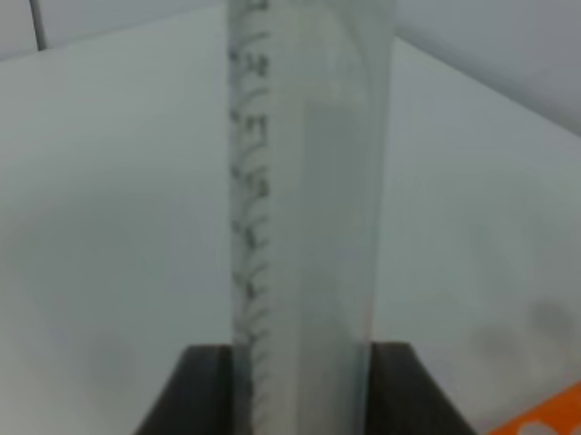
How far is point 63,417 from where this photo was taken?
42.7 cm

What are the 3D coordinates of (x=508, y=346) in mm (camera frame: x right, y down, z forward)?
(110, 65, 475)

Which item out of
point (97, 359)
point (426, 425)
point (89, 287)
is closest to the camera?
point (426, 425)

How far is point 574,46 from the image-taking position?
62.5cm

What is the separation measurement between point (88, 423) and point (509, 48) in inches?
16.32

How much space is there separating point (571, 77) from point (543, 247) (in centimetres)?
15.6

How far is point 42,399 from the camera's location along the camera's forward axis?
1.426ft

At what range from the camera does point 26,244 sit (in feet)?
1.715

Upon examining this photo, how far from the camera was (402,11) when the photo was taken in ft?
2.482

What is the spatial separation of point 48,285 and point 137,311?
2.12 inches

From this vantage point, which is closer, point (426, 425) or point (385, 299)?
point (426, 425)

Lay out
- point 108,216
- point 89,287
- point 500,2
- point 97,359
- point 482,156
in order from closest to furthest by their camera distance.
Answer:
point 97,359, point 89,287, point 108,216, point 482,156, point 500,2

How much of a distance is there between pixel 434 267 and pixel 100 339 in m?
0.188

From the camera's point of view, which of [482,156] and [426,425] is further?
[482,156]

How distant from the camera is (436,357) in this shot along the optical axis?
1.531ft

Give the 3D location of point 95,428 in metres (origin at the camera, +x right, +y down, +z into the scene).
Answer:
(-0.088, 0.095, 0.423)

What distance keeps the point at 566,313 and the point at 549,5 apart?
23.7 centimetres

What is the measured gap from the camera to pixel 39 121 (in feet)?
2.056

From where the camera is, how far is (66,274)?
0.504 m

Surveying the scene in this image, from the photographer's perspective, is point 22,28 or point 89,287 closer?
point 89,287

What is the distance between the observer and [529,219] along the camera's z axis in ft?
1.835

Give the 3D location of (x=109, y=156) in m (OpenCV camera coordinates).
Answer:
(-0.118, -0.039, 0.596)

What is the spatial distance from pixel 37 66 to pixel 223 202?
22.3cm
